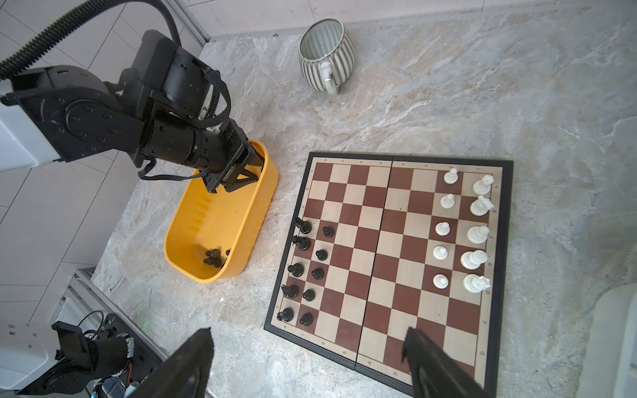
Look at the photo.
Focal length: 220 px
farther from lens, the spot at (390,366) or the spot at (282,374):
the spot at (282,374)
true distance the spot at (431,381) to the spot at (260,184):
34.0 centimeters
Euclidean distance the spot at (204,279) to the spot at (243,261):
6.6 centimeters
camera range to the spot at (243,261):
39.6 centimeters
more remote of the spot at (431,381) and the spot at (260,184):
the spot at (260,184)
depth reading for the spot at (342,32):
37.4 centimeters
